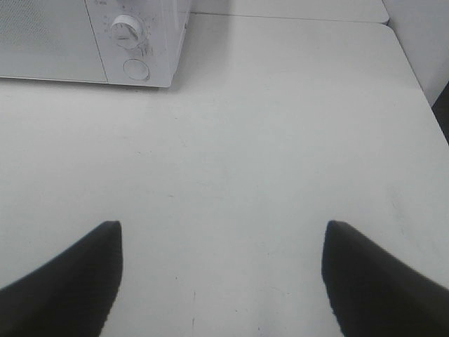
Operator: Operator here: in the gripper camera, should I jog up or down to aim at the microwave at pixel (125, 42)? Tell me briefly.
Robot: Go up.
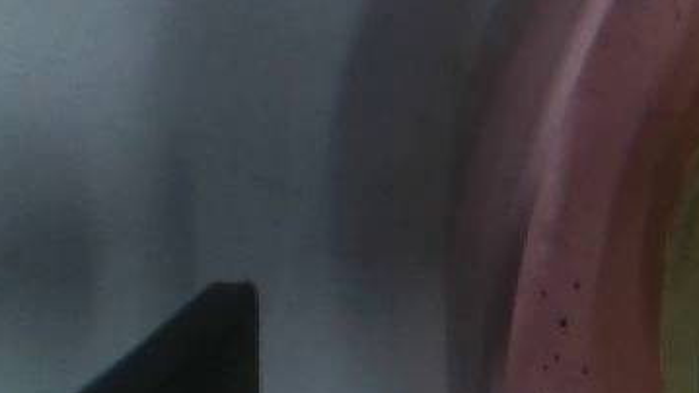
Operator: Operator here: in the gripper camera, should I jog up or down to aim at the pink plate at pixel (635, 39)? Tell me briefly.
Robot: Go up.
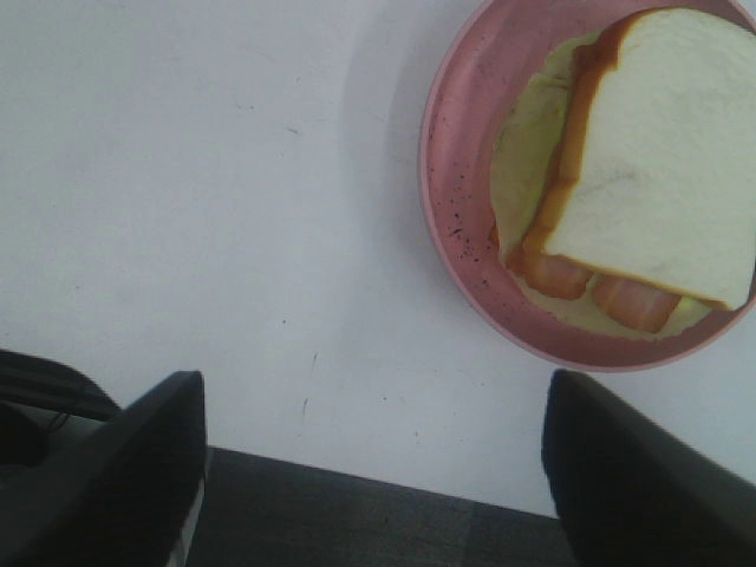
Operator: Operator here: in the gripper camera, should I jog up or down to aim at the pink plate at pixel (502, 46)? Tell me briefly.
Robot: Go up.
